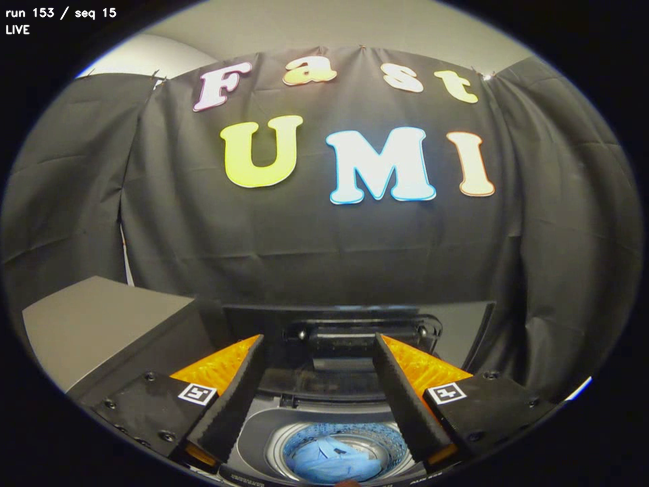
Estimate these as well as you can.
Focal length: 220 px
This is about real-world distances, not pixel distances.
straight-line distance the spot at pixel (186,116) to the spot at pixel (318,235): 84 cm
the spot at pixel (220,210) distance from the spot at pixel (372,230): 55 cm
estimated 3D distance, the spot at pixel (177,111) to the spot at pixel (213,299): 97 cm
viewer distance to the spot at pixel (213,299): 78 cm
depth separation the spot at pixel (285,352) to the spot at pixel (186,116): 40 cm
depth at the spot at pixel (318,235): 74 cm
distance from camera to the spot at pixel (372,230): 71 cm
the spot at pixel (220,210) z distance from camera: 75 cm
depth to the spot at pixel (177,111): 64 cm
